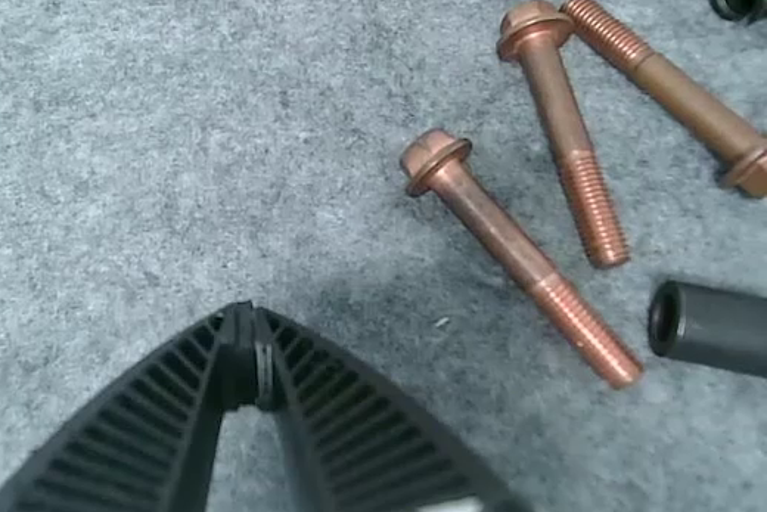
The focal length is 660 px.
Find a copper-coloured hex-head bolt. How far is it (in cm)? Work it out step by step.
Location: (432, 163)
Edges: (412, 143), (614, 335)
Apparent size = √((614 − 412)² + (335 − 143)²) = 279 px
Actual size ≈ 6.6 cm
Distance = focal length × actual size ÷ apparent size = 660 × 6.6 ÷ 279 = 15.6 cm
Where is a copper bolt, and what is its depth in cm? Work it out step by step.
Location: (534, 30)
Edges: (526, 3), (592, 262)
Apparent size = √((592 − 526)² + (262 − 3)²) = 267 px
Actual size ≈ 7.3 cm
Distance = focal length × actual size ÷ apparent size = 660 × 7.3 ÷ 267 = 18.0 cm
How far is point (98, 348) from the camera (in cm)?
16.8
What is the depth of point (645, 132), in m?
0.18
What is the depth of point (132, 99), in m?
0.20
